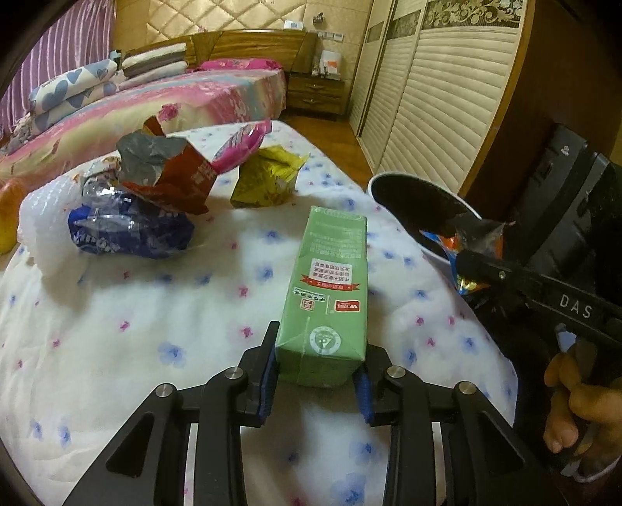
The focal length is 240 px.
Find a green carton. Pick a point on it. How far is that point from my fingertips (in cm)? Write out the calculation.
Where the fingertips would meet: pixel (314, 329), depth ≈ 13.1 cm
Green carton: pixel (331, 296), depth ≈ 9.5 cm
Ahead = object depth - fingertip depth = 9.5 - 13.1 = -3.6 cm
Right of the fingertips ≈ 0.7 cm
Down from the fingertips ≈ -2.3 cm
Distance = sqrt(ahead^2 + right^2 + down^2) = sqrt((-3.6)^2 + 0.7^2 + (-2.3)^2) = 4.3 cm
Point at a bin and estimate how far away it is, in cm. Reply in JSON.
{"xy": [412, 194], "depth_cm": 36.8}
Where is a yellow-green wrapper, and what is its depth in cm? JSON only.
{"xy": [268, 179], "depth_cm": 17.8}
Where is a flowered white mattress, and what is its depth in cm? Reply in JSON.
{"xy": [156, 331], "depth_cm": 11.7}
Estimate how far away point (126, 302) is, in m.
0.124
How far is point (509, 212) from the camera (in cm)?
48.6
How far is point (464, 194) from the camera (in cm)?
52.6
